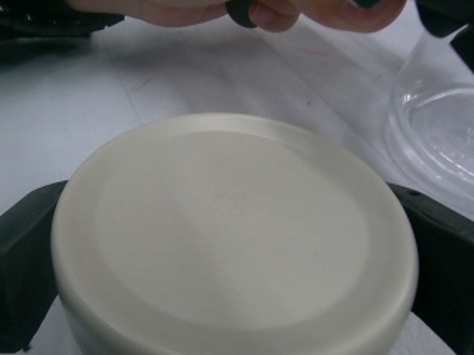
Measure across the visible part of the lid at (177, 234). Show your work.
Physical span: about 7.4 cm
Edges: (51, 234), (412, 234)
Apparent span = 412 - 51 = 361 px
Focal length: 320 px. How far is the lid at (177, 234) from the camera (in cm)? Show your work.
Distance from the camera = focal length * physical span / apparent span = 320 * 7.4 / 361 = 6.6 cm
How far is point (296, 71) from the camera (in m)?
0.183
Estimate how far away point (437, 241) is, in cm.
6.7
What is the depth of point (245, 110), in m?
0.168
